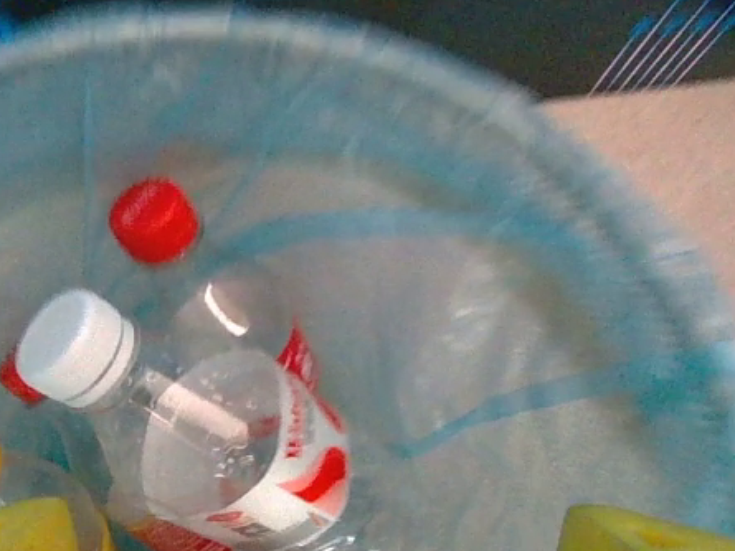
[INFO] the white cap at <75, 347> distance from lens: 172mm
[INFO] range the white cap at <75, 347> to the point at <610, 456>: 167mm
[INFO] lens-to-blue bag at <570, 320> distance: 214mm
